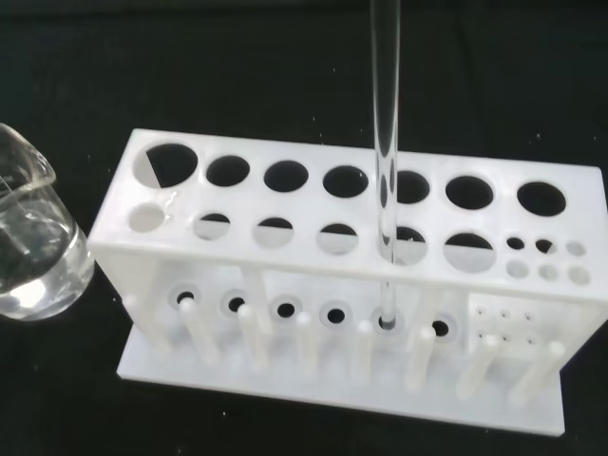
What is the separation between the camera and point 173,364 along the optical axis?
0.31 metres

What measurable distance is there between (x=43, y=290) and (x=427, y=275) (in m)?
0.21

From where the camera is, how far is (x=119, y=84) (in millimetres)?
439

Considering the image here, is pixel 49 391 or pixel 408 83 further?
pixel 408 83

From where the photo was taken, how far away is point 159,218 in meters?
0.27

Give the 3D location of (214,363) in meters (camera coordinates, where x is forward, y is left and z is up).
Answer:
(0.308, 0.049, -0.071)

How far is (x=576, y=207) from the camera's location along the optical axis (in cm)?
25.8

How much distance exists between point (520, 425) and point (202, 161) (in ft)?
0.66

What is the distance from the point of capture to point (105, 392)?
0.31 m

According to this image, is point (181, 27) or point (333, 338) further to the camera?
point (181, 27)

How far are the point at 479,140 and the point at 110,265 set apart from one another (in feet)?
0.83

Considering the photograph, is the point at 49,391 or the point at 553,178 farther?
the point at 49,391

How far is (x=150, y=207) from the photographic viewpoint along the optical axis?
267 millimetres

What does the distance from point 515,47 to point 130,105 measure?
29.1cm

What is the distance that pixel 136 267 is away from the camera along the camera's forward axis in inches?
11.61

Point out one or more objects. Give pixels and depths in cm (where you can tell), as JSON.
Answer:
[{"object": "rack", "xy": [361, 285]}, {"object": "beaker", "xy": [33, 253]}, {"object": "rod", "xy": [385, 161], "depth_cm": 20.6}]

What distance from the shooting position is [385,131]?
0.634ft

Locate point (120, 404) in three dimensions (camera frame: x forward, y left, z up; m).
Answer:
(0.306, 0.098, -0.092)
